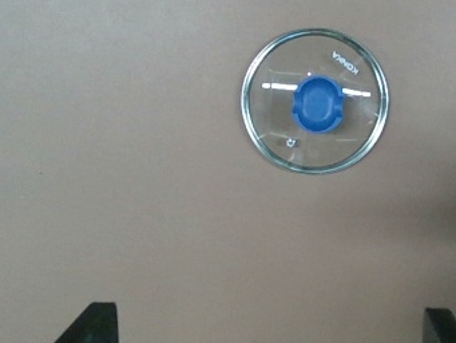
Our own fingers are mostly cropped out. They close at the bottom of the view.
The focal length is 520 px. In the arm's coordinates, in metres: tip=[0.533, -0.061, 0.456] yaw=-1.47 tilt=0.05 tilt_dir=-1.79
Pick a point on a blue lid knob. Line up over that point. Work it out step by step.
Blue lid knob: at (318, 98)
Where the gripper would land: (277, 153)
Offset right in the image ≈ 0.047 m
Offset up in the image ≈ 0.067 m
Image right, in the arm's axes = (cos(yaw), sin(yaw)) = (cos(-1.47), sin(-1.47)) = (0.101, -0.995)
Image up, in the arm's axes = (-sin(yaw), cos(yaw)) = (0.995, 0.101)
Move = offset right × image right + offset up × image up = 0.047 × (0.101, -0.995) + 0.067 × (0.995, 0.101) = (0.071, -0.040) m
Target = tip + move = (0.533, -0.061) + (0.071, -0.040) = (0.604, -0.101) m
Length of the move = √(0.071² + (-0.040)²) = 0.081 m
Already lined up (within 0.02 m)? 0.081 ≥ 0.02, so no
